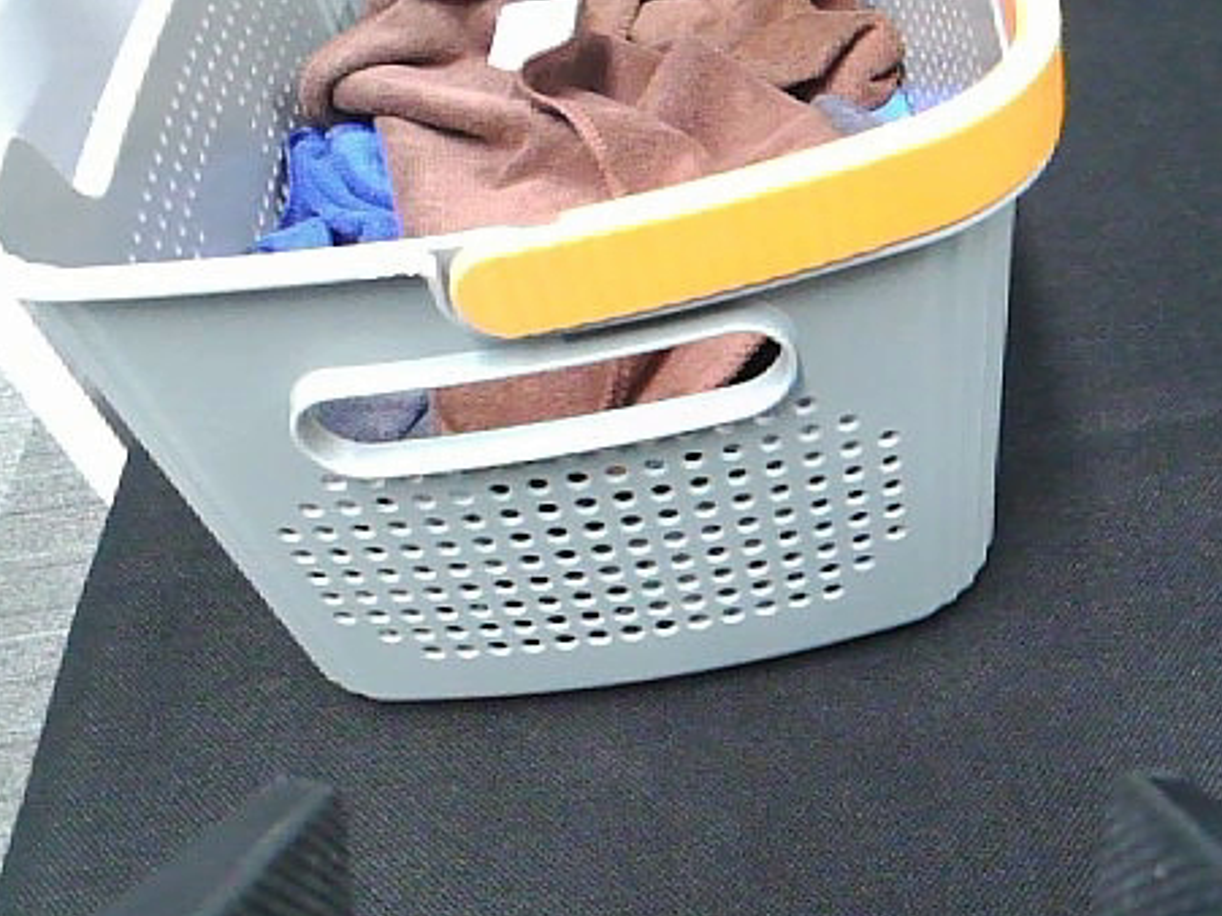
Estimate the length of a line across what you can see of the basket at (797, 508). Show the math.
Actual size ≈ 23.0 cm
Opposite edges: (36, 315), (1003, 315)
Apparent size = 1003 − 36 = 967 px
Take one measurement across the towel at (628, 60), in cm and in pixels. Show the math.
Actual size ≈ 23.4 cm
Opposite edges: (301, 100), (896, 29)
Apparent size = √((896 − 301)² + (100 − 29)²) = 599 px
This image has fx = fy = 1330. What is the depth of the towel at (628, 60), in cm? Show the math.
Distance from the camera = focal length × actual size ÷ apparent size = 1330 × 23.4 ÷ 599 = 52.0 cm
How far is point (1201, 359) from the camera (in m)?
0.488
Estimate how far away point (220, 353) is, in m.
0.303
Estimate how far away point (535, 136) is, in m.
0.467
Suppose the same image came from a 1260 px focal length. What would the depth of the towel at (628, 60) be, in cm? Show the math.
Distance from the camera = focal length × actual size ÷ apparent size = 1260 × 23.4 ÷ 599 = 49.2 cm
